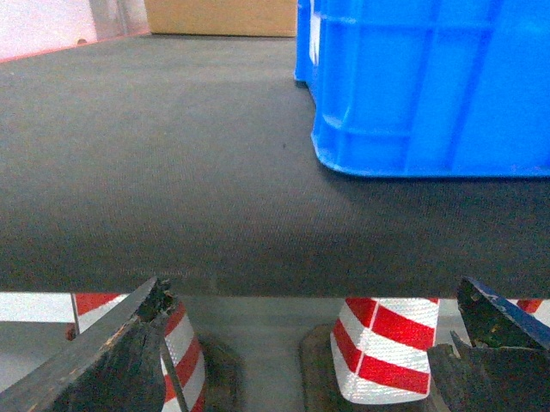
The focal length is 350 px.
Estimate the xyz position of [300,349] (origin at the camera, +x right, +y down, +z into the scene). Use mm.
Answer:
(53, 418, 1068)

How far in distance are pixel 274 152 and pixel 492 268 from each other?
0.159m

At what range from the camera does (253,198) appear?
0.214 meters

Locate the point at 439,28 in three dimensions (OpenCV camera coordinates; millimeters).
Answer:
(74, -88, 164)

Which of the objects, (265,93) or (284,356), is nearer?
(265,93)

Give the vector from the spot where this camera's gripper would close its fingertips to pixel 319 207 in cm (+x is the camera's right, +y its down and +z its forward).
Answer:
(1.3, -2.7, 10.7)

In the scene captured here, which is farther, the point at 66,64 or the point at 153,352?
the point at 66,64

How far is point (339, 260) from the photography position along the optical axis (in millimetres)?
196

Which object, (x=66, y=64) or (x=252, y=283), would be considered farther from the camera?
(x=66, y=64)

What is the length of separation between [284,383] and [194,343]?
335 mm

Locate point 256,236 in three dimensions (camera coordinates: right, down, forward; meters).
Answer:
(-0.015, 0.013, 0.198)

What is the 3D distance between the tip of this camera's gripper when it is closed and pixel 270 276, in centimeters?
9.8

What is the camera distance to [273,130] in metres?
0.300

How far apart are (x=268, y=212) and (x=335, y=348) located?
31.89 inches

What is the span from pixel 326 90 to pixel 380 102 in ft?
0.113

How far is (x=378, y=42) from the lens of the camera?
0.170 metres

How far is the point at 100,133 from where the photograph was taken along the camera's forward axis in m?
0.294

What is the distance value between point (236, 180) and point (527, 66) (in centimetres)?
17.0

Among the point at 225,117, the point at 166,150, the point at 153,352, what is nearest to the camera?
the point at 153,352

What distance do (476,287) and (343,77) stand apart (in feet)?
0.453

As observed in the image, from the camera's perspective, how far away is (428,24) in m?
0.164

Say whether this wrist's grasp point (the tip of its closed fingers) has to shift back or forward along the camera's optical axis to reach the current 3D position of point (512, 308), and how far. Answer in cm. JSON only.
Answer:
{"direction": "back", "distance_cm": 1.8}

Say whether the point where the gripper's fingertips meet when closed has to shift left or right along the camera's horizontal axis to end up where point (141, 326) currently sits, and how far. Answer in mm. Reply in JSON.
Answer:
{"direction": "left", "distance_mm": 42}

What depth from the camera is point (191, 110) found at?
351mm

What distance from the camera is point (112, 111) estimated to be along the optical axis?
353 millimetres

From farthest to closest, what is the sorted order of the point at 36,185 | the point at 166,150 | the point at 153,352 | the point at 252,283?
the point at 166,150
the point at 36,185
the point at 252,283
the point at 153,352

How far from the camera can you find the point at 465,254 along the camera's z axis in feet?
0.639
